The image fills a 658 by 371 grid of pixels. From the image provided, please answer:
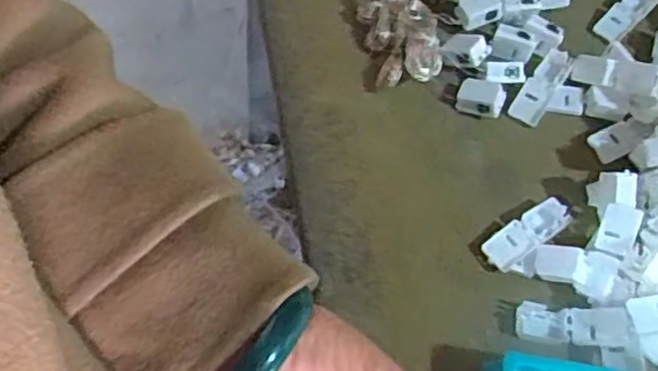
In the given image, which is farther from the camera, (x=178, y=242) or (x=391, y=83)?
(x=391, y=83)

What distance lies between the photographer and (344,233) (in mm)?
380

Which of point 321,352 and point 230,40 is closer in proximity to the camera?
point 321,352

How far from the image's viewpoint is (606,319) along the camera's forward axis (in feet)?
1.17

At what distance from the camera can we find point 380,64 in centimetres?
43.0

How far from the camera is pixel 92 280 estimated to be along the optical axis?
0.25 metres

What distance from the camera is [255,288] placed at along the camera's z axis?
0.24 m

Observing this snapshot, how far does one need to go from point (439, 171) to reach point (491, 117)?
4.9 centimetres

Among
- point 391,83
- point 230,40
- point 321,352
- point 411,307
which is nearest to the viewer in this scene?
point 321,352

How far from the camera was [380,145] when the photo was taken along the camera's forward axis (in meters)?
0.41

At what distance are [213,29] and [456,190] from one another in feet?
3.29

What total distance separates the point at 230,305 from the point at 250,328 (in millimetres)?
11

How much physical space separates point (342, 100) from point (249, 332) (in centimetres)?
20.8

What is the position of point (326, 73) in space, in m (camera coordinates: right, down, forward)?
(-0.002, -0.069, 0.426)

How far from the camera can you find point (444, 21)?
1.434 feet

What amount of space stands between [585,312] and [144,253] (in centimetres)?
23.4

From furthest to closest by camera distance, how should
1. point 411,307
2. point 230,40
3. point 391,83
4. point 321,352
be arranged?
point 230,40 > point 391,83 > point 411,307 > point 321,352

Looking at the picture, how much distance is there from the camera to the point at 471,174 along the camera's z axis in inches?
15.97

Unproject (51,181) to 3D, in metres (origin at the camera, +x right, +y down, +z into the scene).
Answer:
(-0.101, -0.002, 0.250)

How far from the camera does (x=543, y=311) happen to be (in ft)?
1.19

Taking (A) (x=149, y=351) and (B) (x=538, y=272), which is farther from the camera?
(B) (x=538, y=272)

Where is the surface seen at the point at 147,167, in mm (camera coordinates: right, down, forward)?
(-70, -7, 266)

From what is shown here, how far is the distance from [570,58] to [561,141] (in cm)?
5.5
